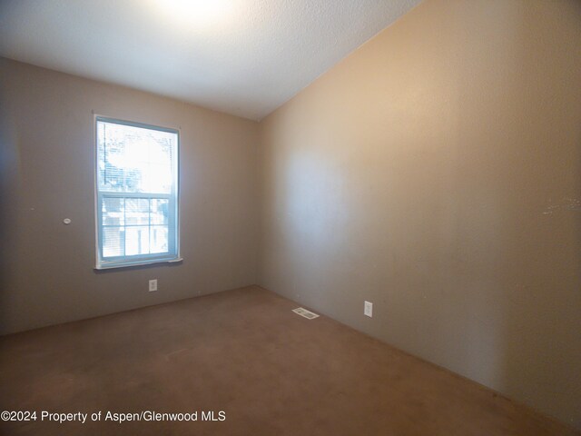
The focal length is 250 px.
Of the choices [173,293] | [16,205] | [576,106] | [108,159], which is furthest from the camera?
[173,293]

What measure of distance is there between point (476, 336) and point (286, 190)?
2191 millimetres

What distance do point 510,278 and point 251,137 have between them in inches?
120

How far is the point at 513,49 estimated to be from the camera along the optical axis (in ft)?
4.61

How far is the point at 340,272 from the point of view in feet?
7.91

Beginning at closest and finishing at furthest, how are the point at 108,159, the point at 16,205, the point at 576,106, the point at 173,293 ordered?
the point at 576,106, the point at 16,205, the point at 108,159, the point at 173,293

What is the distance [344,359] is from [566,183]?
1.66 m

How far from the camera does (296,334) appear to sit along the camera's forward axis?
2.19 metres

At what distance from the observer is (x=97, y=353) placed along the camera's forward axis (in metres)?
1.83

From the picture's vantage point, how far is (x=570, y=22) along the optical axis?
1.24m

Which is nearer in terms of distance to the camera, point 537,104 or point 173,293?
point 537,104

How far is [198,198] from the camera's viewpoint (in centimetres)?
299

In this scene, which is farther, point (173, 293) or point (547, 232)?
point (173, 293)

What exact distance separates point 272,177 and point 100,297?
2.21 m

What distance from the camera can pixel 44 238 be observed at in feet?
7.09

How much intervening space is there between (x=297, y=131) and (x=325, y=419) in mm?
2559

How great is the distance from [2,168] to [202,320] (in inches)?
79.8

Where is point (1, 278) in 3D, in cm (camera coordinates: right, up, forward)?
(-229, -48, 200)

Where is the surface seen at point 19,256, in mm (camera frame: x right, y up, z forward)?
(-2224, -317, 2068)

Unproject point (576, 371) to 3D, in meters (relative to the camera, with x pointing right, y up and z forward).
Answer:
(1.41, -0.76, 1.25)

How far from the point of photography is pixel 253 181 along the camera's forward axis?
348 cm

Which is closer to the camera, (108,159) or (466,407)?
(466,407)

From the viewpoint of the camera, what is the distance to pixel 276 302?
2.95 meters
